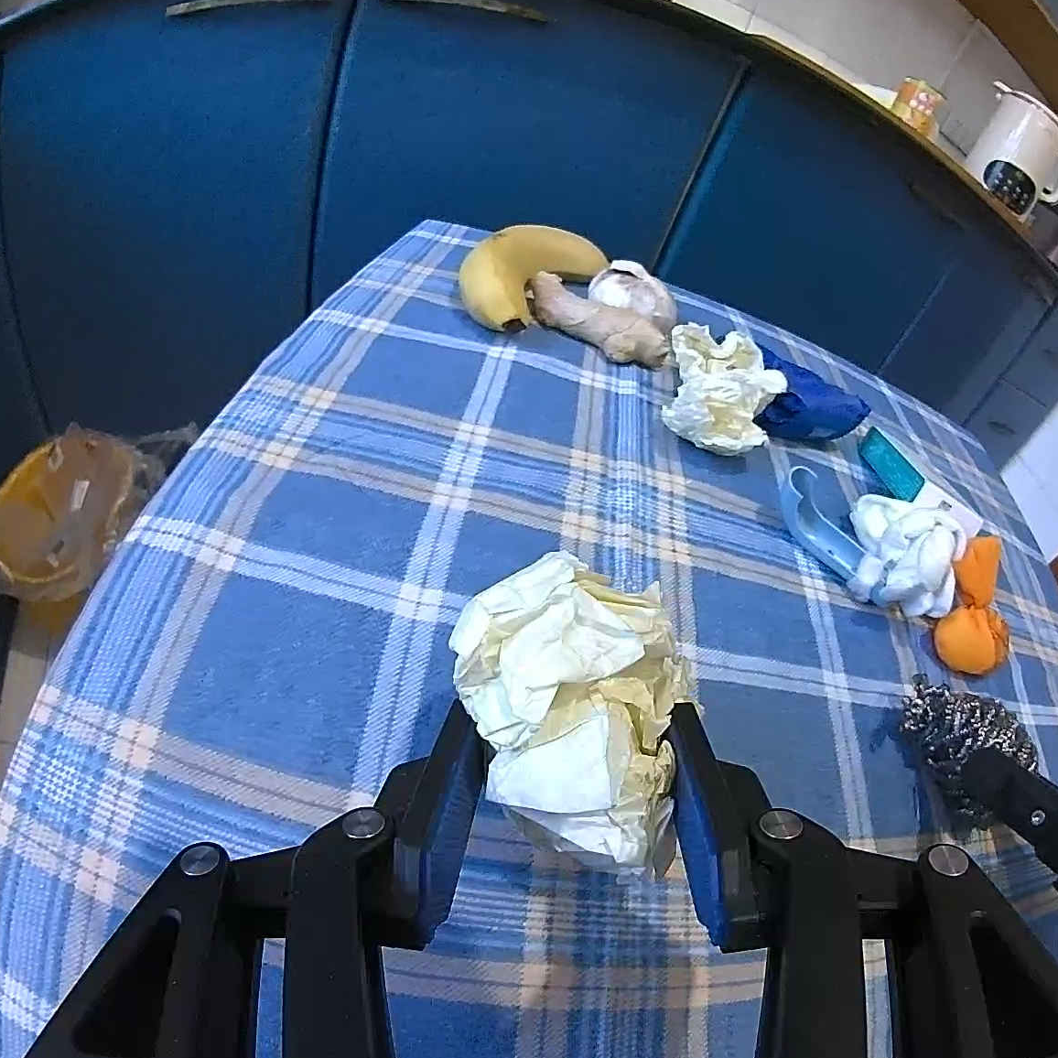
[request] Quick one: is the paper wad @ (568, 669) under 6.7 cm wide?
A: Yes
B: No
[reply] A
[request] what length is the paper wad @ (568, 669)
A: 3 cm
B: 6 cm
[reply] B
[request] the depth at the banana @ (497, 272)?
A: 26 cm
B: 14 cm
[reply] A
